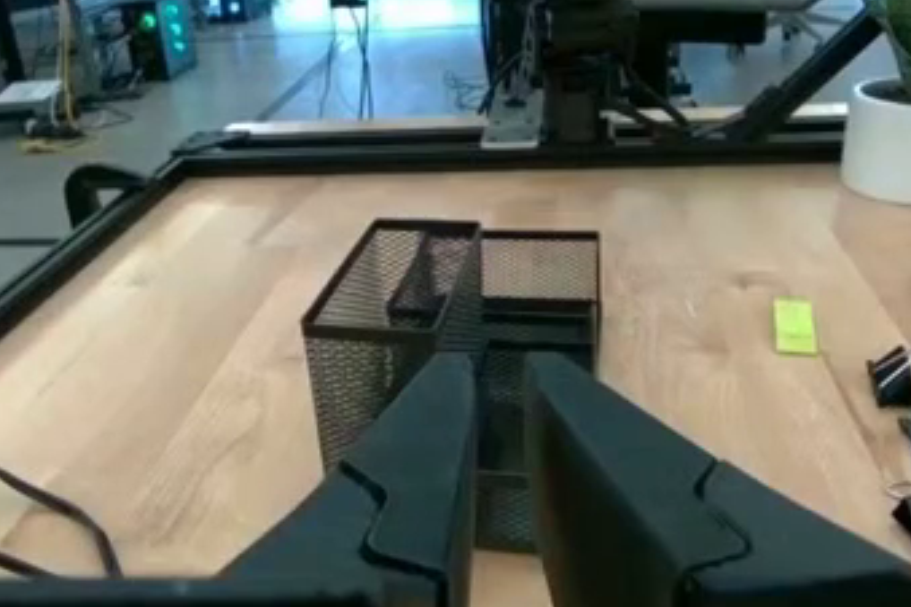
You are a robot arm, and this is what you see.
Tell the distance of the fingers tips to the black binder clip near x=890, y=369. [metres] 0.385m
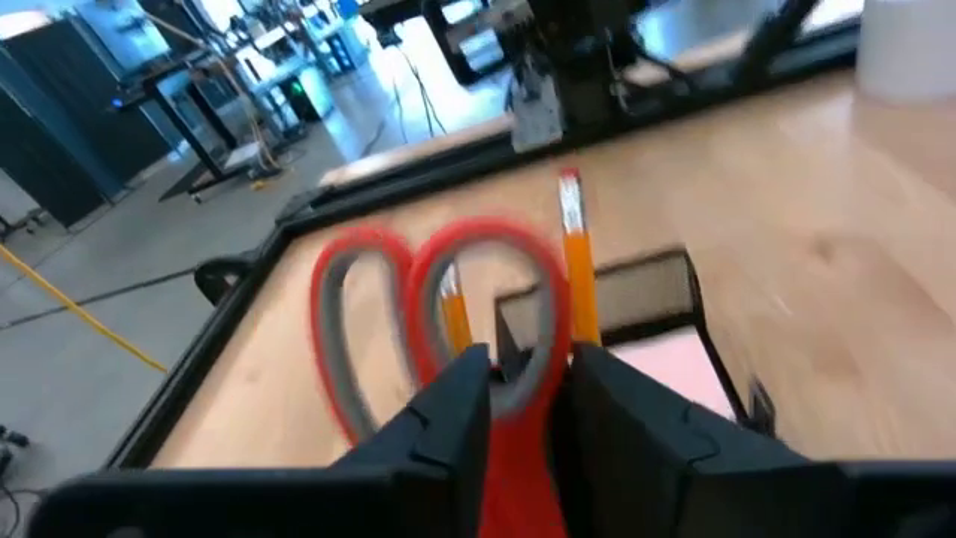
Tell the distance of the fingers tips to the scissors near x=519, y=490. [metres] 0.037m
